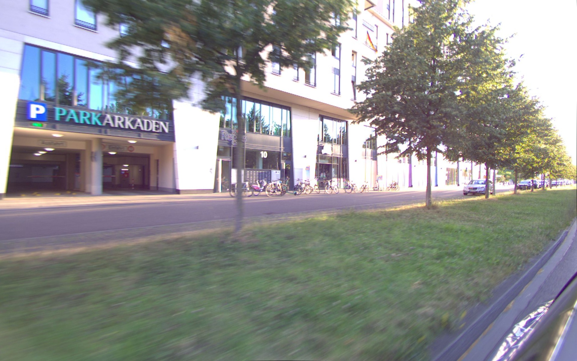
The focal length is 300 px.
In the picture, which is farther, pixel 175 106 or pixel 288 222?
pixel 288 222

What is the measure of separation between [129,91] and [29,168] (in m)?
46.5

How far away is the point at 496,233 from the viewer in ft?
22.2

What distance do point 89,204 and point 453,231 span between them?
42.0 ft

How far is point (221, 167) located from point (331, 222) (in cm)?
1633

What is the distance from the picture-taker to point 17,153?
24.5m

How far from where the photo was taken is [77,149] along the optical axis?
66.0 feet

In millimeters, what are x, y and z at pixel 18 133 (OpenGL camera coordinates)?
(-14365, 2261, -16096)

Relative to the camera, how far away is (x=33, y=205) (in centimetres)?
1142

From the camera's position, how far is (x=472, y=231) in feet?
23.8

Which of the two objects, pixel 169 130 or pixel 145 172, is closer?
pixel 169 130

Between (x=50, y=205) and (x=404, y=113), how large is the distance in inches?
549

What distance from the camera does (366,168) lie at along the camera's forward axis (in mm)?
33720

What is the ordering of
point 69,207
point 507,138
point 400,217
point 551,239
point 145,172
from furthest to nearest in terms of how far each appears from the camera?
point 145,172 > point 507,138 > point 69,207 > point 400,217 > point 551,239

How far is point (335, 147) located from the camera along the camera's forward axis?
29817 millimetres

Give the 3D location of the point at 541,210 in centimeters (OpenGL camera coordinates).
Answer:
(1176, -145, -1364)

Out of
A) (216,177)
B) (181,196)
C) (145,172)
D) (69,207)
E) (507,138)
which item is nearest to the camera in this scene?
(69,207)

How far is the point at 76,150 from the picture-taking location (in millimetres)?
21296

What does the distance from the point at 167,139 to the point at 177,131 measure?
80 centimetres

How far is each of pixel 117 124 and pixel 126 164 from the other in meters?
16.0

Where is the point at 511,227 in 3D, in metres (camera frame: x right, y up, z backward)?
(5.93, -1.27, -7.81)

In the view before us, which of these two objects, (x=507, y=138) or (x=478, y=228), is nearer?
(x=478, y=228)

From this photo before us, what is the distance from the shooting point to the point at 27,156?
81.8ft
